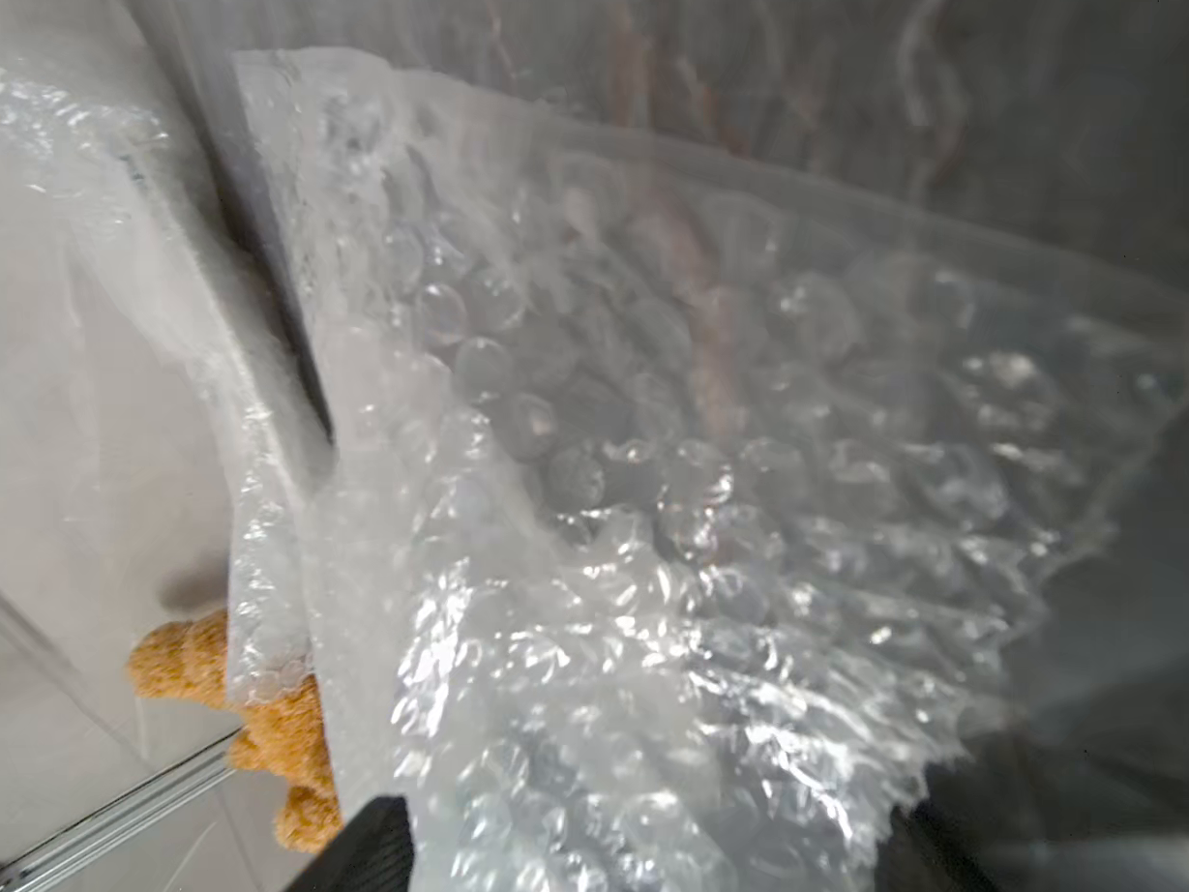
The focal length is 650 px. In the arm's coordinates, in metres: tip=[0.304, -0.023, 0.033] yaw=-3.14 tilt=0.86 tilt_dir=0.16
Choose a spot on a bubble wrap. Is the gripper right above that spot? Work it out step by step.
Bubble wrap: pixel (742, 424)
Going straight down, the gripper lands at: (768, 736)
Offset right in the picture: about -0.013 m
Offset up in the picture: about 0.049 m
Picture right, in the arm's axes = (cos(yaw), sin(yaw)) = (cos(-3.14), sin(-3.14)) = (-1.000, -0.002)
Picture up, in the arm's axes = (-sin(yaw), cos(yaw)) = (0.002, -1.000)
Move = offset right * picture right + offset up * picture up = -0.013 * (-1.000, -0.002) + 0.049 * (0.002, -1.000) = (0.013, -0.049) m
Goal = tip + move = (0.304, -0.023) + (0.013, -0.049) = (0.317, -0.072) m
Length of the move = sqrt(0.013^2 + (-0.049)^2) = 0.051 m
Lined up (within 0.02 m)? 0.051 >= 0.02, so no
